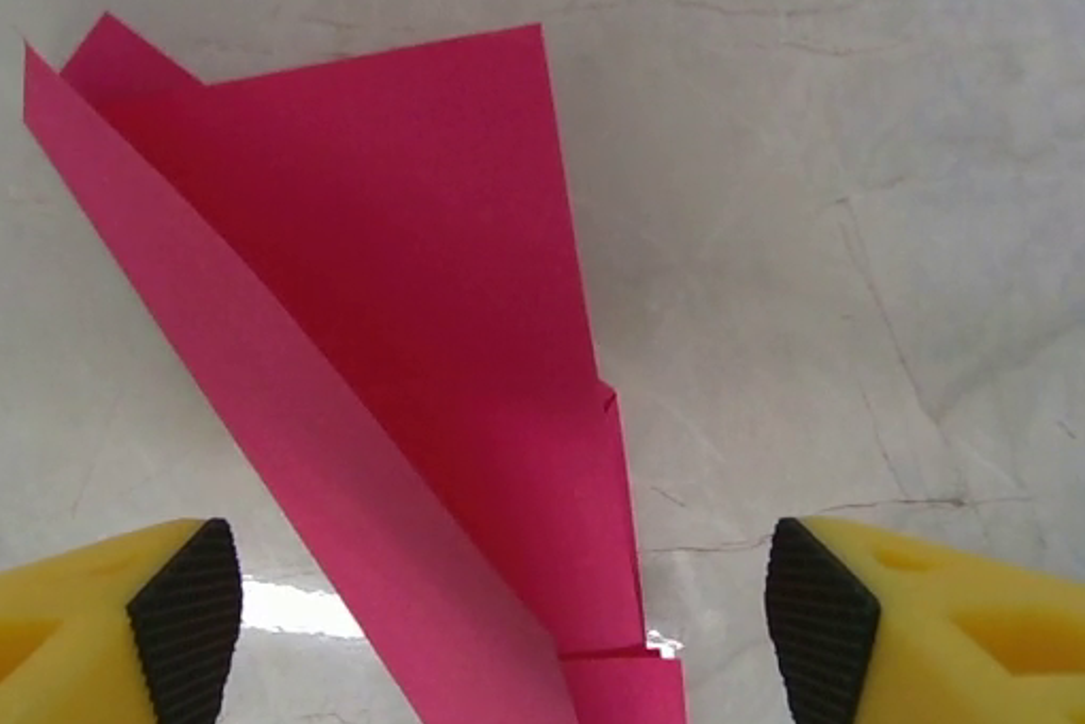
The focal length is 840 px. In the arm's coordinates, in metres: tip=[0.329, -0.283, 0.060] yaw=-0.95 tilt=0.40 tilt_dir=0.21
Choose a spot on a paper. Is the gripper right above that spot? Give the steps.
Paper: pixel (343, 233)
Where the gripper would land: (459, 453)
Offset right in the picture ≈ -0.017 m
Offset up in the picture ≈ 0.034 m
Picture right, in the arm's axes = (cos(yaw), sin(yaw)) = (cos(-0.95), sin(-0.95)) = (0.582, -0.813)
Picture up, in the arm's axes = (-sin(yaw), cos(yaw)) = (0.813, 0.582)
Move = offset right × picture right + offset up × picture up = -0.017 × (0.582, -0.813) + 0.034 × (0.813, 0.582) = (0.018, 0.034) m
Goal = tip + move = (0.329, -0.283) + (0.018, 0.034) = (0.347, -0.249) m
Length of the move = √(0.018² + 0.034²) = 0.038 m
Lined up (within 0.02 m)? 0.038 ≥ 0.02, so no
